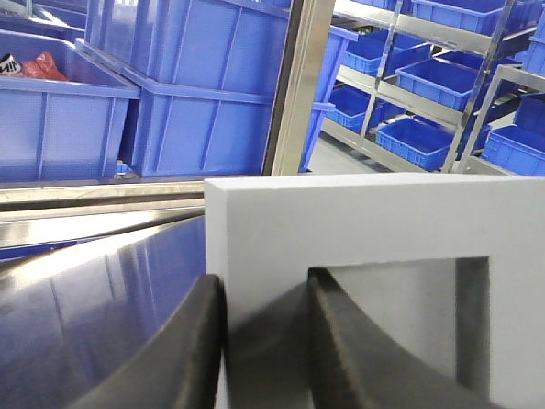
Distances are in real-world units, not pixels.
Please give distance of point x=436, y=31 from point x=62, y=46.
2204 millimetres
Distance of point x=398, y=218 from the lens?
115 millimetres
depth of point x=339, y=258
112 millimetres
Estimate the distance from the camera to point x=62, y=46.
910 millimetres
